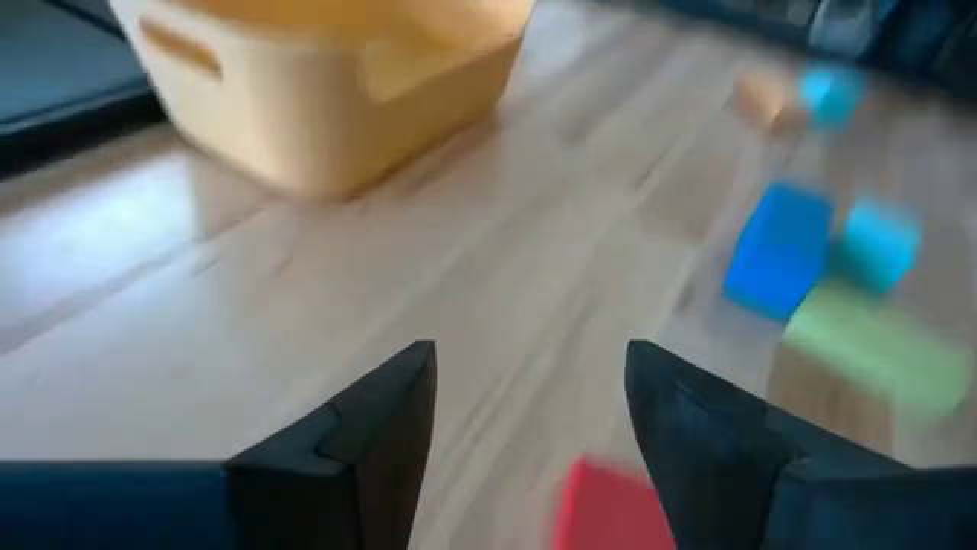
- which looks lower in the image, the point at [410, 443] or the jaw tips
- the point at [410, 443]
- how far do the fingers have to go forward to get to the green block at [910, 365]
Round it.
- 7 cm
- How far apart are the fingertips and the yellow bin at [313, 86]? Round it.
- 14 cm
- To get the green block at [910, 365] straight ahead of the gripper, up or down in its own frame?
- down
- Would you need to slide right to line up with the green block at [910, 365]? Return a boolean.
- true
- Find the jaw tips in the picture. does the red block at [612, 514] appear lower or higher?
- lower
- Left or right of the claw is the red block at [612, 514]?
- right
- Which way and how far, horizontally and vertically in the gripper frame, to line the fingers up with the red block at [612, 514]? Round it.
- right 2 cm / down 6 cm
